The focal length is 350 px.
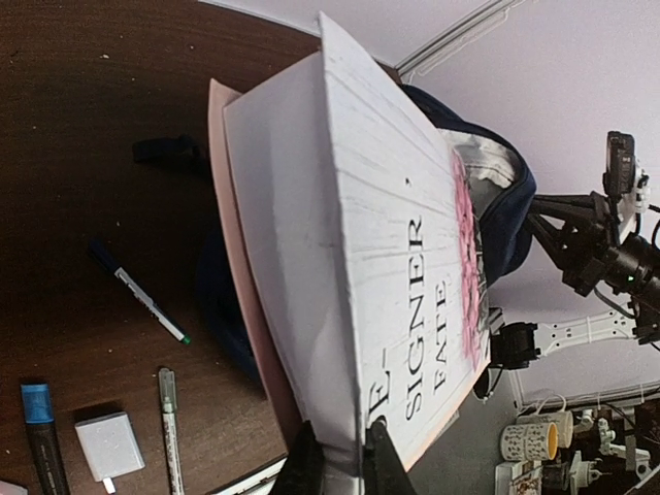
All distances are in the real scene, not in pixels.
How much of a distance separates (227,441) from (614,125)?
0.913 metres

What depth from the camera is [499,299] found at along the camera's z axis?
839mm

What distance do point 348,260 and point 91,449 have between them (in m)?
0.288

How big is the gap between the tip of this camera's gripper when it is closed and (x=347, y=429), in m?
0.021

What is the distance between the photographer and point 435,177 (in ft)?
0.474

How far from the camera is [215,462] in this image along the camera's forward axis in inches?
11.66

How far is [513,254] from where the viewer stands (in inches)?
12.80

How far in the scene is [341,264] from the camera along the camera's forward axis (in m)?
0.077

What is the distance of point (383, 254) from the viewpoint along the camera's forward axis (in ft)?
0.307

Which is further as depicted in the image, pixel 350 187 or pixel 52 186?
pixel 52 186

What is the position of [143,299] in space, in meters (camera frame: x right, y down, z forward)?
(-0.187, 0.040, 0.296)

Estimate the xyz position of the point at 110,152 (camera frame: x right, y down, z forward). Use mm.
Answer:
(-250, -116, 313)

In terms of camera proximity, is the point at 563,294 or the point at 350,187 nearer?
the point at 350,187

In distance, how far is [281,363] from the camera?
83 mm

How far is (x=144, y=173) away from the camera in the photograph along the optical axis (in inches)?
13.29

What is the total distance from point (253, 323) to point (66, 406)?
283mm

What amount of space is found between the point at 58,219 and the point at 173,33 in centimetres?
33.4

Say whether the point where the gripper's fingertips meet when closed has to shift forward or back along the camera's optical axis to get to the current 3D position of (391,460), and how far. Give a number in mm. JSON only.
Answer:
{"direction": "back", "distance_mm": 23}

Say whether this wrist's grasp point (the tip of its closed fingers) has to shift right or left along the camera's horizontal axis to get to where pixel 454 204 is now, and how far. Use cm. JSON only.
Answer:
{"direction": "right", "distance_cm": 5.8}

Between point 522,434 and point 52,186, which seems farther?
point 522,434

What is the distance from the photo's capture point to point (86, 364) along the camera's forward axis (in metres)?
0.246

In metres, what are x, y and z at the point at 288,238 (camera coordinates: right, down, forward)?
(-0.012, -0.004, 0.081)

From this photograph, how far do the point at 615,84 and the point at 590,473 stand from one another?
52.17 inches

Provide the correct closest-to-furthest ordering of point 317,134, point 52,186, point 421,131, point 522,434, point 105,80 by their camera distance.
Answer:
point 317,134
point 421,131
point 52,186
point 105,80
point 522,434

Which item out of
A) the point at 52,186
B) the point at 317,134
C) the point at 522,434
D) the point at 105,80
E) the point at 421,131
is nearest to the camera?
the point at 317,134

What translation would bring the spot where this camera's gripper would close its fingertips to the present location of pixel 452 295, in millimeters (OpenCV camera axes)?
(52, -35, 63)

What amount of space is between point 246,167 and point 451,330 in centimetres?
11.6
